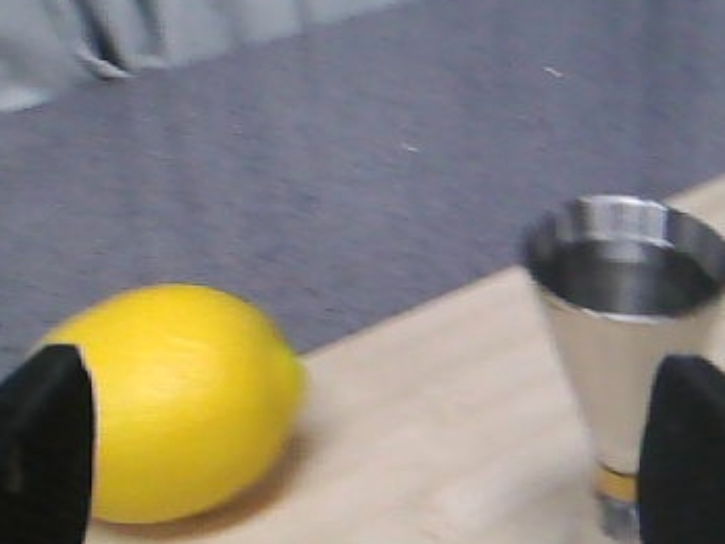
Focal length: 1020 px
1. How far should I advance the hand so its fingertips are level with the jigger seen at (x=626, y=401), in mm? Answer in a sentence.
The gripper's remaining advance to be level with the jigger seen at (x=626, y=401) is 96 mm.
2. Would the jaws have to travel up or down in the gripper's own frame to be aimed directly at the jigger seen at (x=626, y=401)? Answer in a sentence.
To aim directly at the jigger seen at (x=626, y=401), the end effector must shift, in its own frame, down.
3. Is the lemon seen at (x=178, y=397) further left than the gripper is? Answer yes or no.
yes
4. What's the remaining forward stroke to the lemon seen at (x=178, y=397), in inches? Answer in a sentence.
Ignoring sideways offset, the lemon seen at (x=178, y=397) is ahead of the fingertips along the gripper's pointing direction by 5.8 in.
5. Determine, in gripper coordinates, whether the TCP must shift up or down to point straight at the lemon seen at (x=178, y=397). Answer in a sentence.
In the gripper's frame, pointing straight at the lemon seen at (x=178, y=397) requires the gripper to move down.
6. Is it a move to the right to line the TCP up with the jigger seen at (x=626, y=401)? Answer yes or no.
yes
